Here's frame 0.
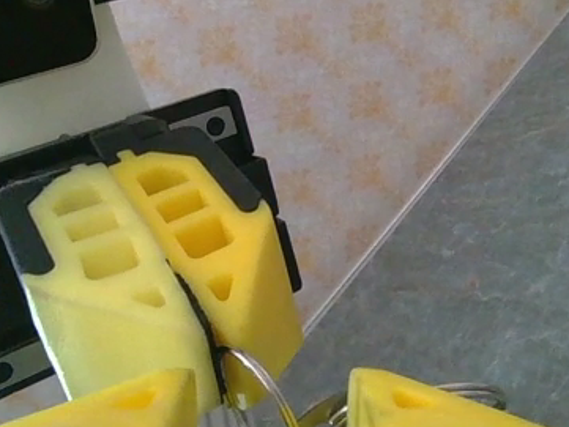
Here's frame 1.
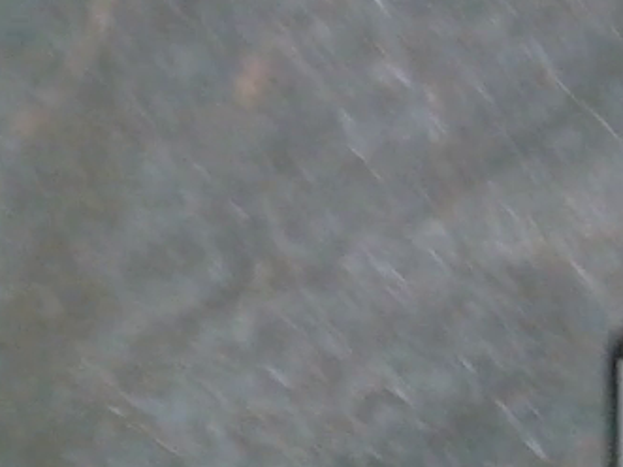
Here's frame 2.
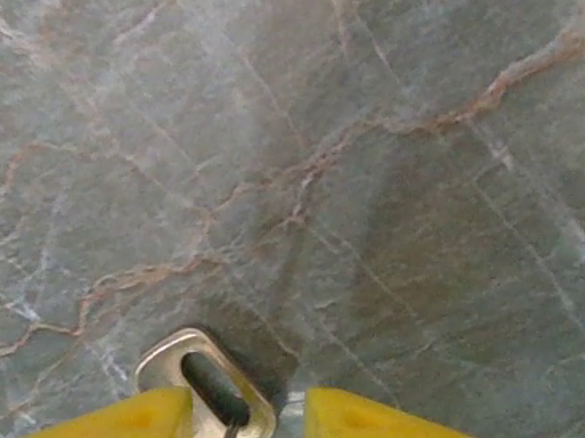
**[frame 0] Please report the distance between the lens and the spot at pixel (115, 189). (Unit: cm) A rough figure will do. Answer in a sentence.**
The photo places the spot at pixel (115, 189) at a depth of 13 centimetres.

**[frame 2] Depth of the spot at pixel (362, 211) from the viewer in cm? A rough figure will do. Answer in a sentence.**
By my estimate, the spot at pixel (362, 211) is 9 centimetres from the camera.

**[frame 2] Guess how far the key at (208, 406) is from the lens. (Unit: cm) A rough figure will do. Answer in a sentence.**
In camera coordinates, the key at (208, 406) has a depth of 10 centimetres.

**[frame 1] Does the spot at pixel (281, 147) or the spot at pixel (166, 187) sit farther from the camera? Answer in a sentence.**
When the spot at pixel (281, 147) and the spot at pixel (166, 187) are compared by camera distance, the farther is the spot at pixel (166, 187).

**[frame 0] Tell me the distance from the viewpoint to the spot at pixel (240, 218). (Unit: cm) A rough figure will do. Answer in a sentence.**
By my estimate, the spot at pixel (240, 218) is 13 centimetres from the camera.

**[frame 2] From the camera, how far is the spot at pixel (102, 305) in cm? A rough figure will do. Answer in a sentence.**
The spot at pixel (102, 305) appears at a camera distance of 11 centimetres.

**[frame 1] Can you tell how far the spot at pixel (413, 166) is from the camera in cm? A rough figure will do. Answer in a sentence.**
From the lens, the spot at pixel (413, 166) is about 23 centimetres away.

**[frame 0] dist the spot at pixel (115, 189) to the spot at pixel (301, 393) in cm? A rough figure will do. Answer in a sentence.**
The estimated distance from the spot at pixel (301, 393) to the spot at pixel (115, 189) is 57 centimetres.

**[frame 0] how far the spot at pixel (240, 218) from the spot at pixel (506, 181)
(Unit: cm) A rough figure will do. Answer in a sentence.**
Taking depth into account, the spot at pixel (240, 218) and the spot at pixel (506, 181) are 53 centimetres apart.

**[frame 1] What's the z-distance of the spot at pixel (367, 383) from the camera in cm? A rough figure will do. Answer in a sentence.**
The range from the camera to the spot at pixel (367, 383) is 23 centimetres.

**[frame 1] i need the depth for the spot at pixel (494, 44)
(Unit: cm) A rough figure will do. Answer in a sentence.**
The distance from the camera to the spot at pixel (494, 44) is 21 centimetres.

